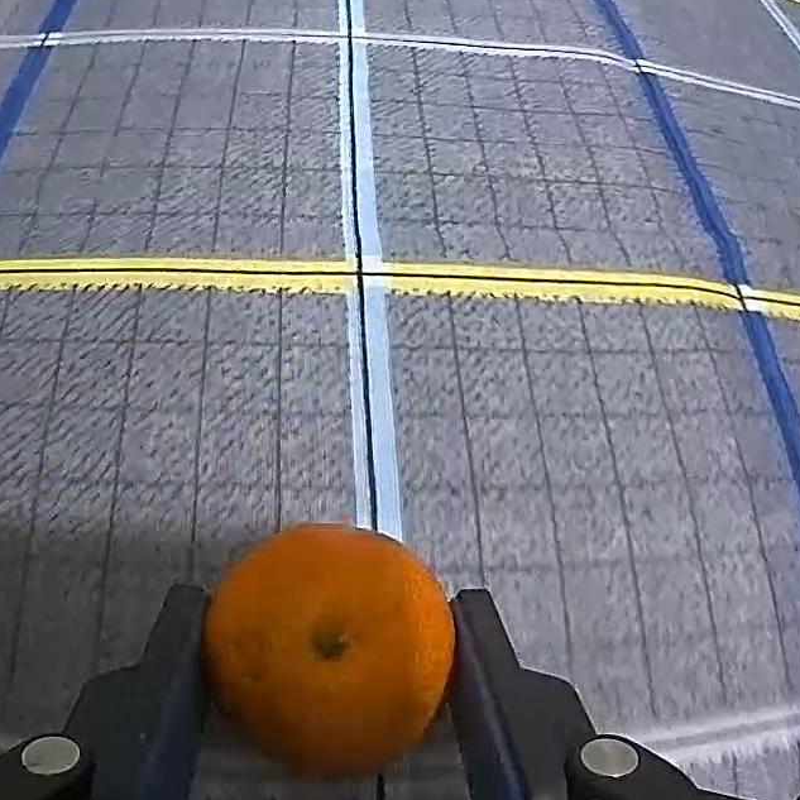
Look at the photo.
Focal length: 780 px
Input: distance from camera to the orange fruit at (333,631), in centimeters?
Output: 9.8 cm
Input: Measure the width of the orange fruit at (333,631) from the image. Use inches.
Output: 1.4 in
